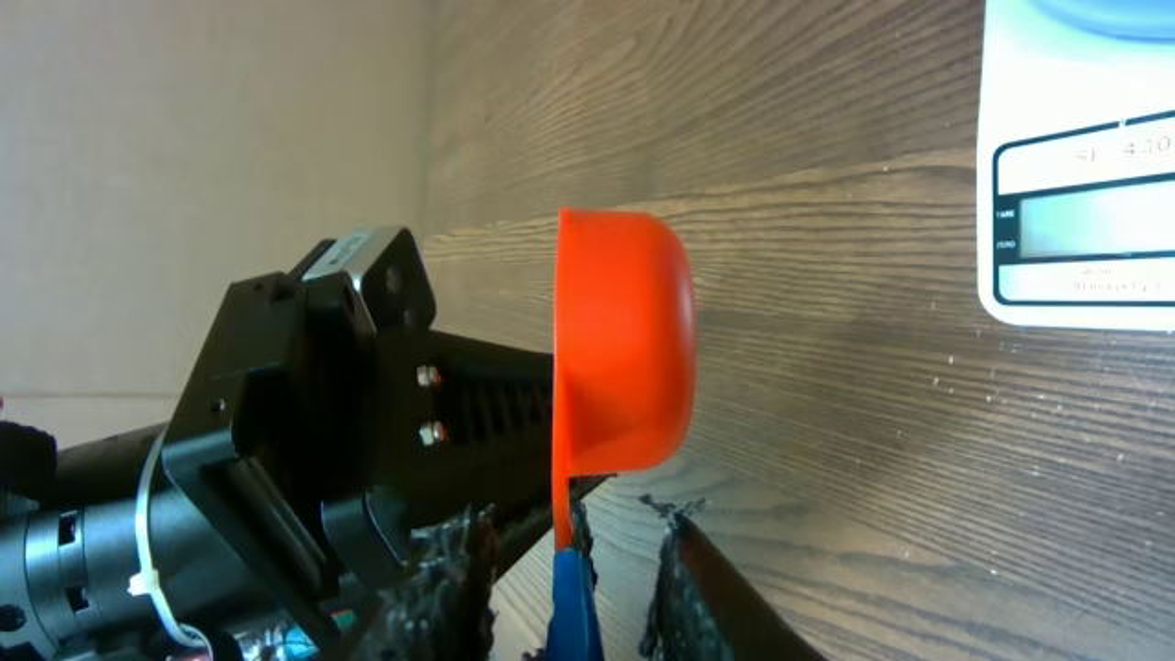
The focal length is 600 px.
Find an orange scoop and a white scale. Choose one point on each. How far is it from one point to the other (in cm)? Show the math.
Orange scoop: pixel (626, 340), depth ~ 11.8 cm
White scale: pixel (1074, 195), depth ~ 18.7 cm
Offset across the image ~ 15.4 cm
Depth offset = 18.7 - 11.8 = 6.9 cm
Total distance = sqrt(offset across the image**2 + depth offset**2) = sqrt(15.4**2 + 6.9**2) = 16.9 cm
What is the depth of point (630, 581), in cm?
40.1
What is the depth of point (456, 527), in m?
0.09
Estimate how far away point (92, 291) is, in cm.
62.4
